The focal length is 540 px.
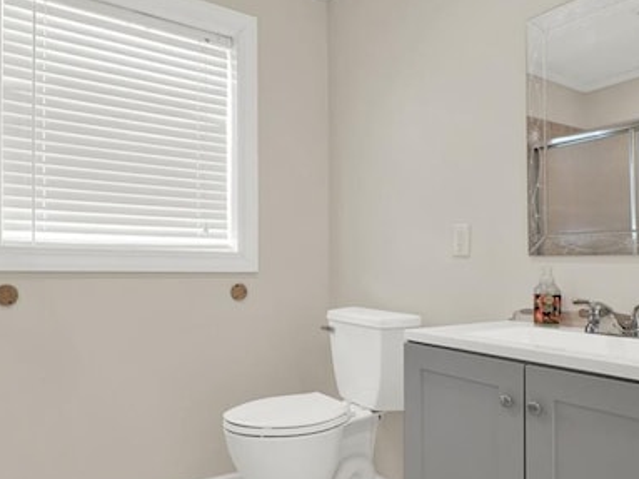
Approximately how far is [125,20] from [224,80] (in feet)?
1.54

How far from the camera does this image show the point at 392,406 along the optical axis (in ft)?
6.64

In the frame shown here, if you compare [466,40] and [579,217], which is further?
[466,40]

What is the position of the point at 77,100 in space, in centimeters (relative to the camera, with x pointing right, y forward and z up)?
(-94, 213, 54)

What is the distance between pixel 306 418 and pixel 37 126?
4.78 feet

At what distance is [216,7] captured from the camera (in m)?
2.44

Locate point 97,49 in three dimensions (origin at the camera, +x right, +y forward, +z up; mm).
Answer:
(-884, 2182, 753)

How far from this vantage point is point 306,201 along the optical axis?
2.67m

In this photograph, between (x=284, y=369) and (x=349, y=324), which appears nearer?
(x=349, y=324)

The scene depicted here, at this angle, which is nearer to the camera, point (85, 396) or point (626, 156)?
point (626, 156)

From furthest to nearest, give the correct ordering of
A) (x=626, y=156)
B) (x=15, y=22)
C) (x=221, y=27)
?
(x=221, y=27)
(x=15, y=22)
(x=626, y=156)

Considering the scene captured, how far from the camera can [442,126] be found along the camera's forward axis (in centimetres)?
210

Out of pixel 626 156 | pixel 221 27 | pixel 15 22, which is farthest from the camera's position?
pixel 221 27

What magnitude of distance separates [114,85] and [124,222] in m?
0.55

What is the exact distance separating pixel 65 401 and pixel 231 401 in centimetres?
69

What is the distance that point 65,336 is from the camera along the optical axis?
204 cm

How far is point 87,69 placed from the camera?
2.16 meters

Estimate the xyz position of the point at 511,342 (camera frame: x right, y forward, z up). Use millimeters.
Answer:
(456, 1285, -248)

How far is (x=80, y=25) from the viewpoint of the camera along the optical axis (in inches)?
84.9

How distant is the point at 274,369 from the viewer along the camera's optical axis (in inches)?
99.7

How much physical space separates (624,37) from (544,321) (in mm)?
845

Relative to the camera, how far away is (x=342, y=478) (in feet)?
6.61

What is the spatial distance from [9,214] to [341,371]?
139 centimetres
